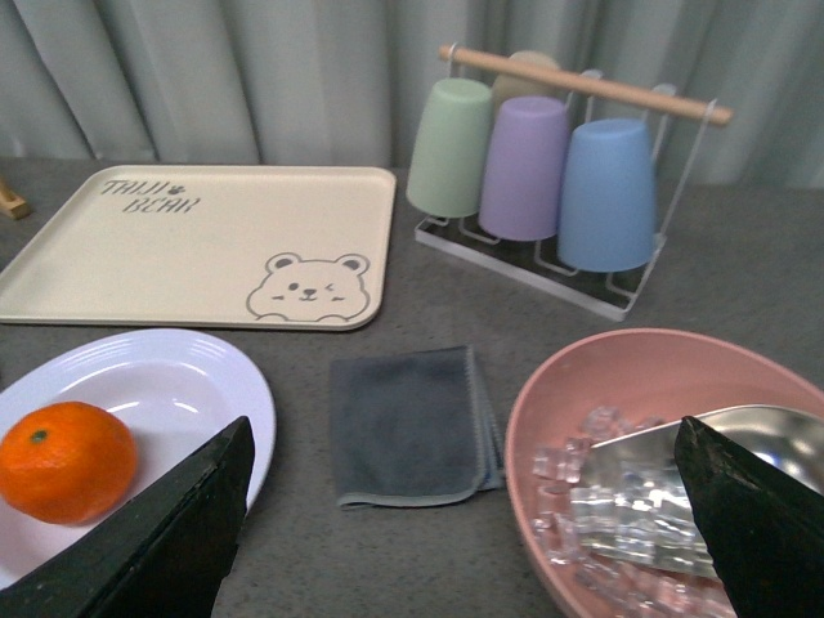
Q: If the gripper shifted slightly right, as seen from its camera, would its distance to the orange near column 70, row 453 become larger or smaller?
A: larger
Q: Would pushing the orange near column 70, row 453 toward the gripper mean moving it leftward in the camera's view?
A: no
